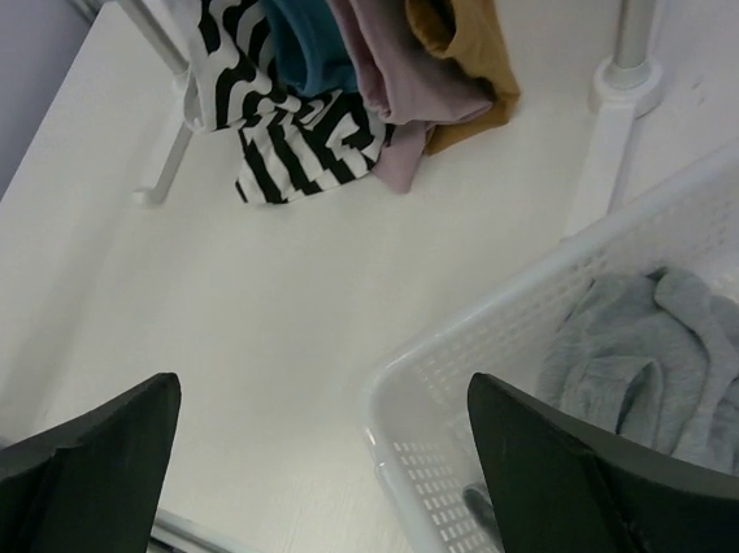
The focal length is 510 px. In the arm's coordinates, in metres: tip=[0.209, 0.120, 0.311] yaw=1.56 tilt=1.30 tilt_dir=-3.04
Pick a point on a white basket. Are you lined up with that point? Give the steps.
White basket: pixel (682, 223)
Where the gripper would land if it went straight down: (456, 474)
Error right in the image ≈ 0.172 m
Error up in the image ≈ 0.149 m
Image right, in the arm's axes = (cos(yaw), sin(yaw)) = (cos(1.56), sin(1.56)) = (0.011, 1.000)
Image up, in the arm's axes = (-sin(yaw), cos(yaw)) = (-1.000, 0.011)
Move = error right × image right + error up × image up = 0.172 × (0.011, 1.000) + 0.149 × (-1.000, 0.011) = (-0.147, 0.174) m
Goal = tip + move = (0.209, 0.120) + (-0.147, 0.174) = (0.062, 0.294) m
Length of the move = √((-0.147)² + 0.174²) = 0.228 m
Lined up (within 0.02 m)? 0.228 ≥ 0.02, so no
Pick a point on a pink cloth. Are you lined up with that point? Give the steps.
Pink cloth: pixel (405, 85)
Where the gripper would land if it went straight down: (456, 474)
Error right in the image ≈ 0.007 m, ignoring height (the point only appears left of the landing spot because of the viewpoint)
Error up in the image ≈ 0.268 m
Image right, in the arm's axes = (cos(yaw), sin(yaw)) = (cos(1.56), sin(1.56)) = (0.011, 1.000)
Image up, in the arm's axes = (-sin(yaw), cos(yaw)) = (-1.000, 0.011)
Move = error right × image right + error up × image up = 0.007 × (0.011, 1.000) + 0.268 × (-1.000, 0.011) = (-0.268, 0.010) m
Goal = tip + move = (0.209, 0.120) + (-0.268, 0.010) = (-0.059, 0.130) m
Length of the move = √((-0.268)² + 0.010²) = 0.268 m
Lined up (within 0.02 m)? 0.268 ≥ 0.02, so no
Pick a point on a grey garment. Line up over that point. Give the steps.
Grey garment: pixel (642, 362)
Where the gripper would land if it went straight down: (456, 474)
Error right in the image ≈ 0.123 m
Error up in the image ≈ 0.050 m
Image right, in the arm's axes = (cos(yaw), sin(yaw)) = (cos(1.56), sin(1.56)) = (0.011, 1.000)
Image up, in the arm's axes = (-sin(yaw), cos(yaw)) = (-1.000, 0.011)
Move = error right × image right + error up × image up = 0.123 × (0.011, 1.000) + 0.050 × (-1.000, 0.011) = (-0.049, 0.124) m
Goal = tip + move = (0.209, 0.120) + (-0.049, 0.124) = (0.160, 0.244) m
Length of the move = √((-0.049)² + 0.124²) = 0.133 m
Lined up before the move (within 0.02 m)? 0.133 ≥ 0.02, so no
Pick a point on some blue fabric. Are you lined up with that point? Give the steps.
Blue fabric: pixel (313, 59)
Where the gripper would land if it went straight down: (456, 474)
Error right in the image ≈ -0.061 m
Error up in the image ≈ 0.306 m
Image right, in the arm's axes = (cos(yaw), sin(yaw)) = (cos(1.56), sin(1.56)) = (0.011, 1.000)
Image up, in the arm's axes = (-sin(yaw), cos(yaw)) = (-1.000, 0.011)
Move = error right × image right + error up × image up = -0.061 × (0.011, 1.000) + 0.306 × (-1.000, 0.011) = (-0.307, -0.058) m
Goal = tip + move = (0.209, 0.120) + (-0.307, -0.058) = (-0.098, 0.062) m
Length of the move = √((-0.307)² + (-0.058)²) = 0.312 m
Lined up (within 0.02 m)? 0.312 ≥ 0.02, so no
